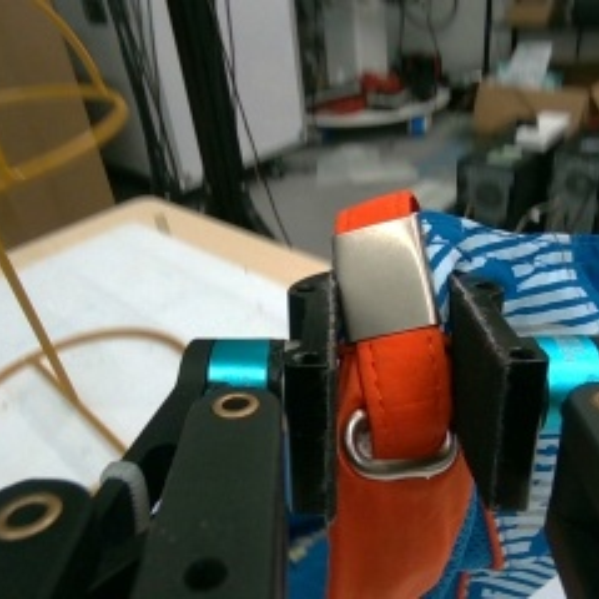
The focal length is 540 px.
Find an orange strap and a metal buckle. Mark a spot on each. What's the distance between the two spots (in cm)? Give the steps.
Orange strap: at (398, 520), depth: about 9.6 cm
Metal buckle: at (380, 255), depth: about 10.6 cm
Offset in the image plane: about 4.8 cm
Depth offset = 10.6 - 9.6 = 1.0 cm
Distance = sqrt(offset in the image plane^2 + depth offset^2) = sqrt(4.8^2 + 1.0^2) = 4.9 cm
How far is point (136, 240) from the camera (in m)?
0.552
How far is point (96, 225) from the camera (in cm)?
63.2
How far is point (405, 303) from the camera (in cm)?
10.0
